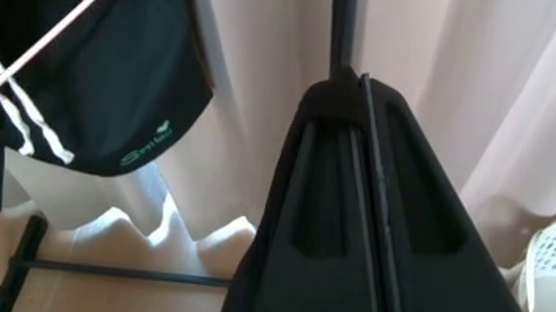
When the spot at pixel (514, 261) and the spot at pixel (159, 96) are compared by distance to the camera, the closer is the spot at pixel (159, 96).
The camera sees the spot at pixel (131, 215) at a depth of 126.3 centimetres.
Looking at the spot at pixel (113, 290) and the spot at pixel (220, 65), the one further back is the spot at pixel (113, 290).
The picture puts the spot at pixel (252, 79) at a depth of 78.0 centimetres.
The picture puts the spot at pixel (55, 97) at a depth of 59.9 centimetres.
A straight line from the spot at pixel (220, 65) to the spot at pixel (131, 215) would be 65.2 centimetres long.
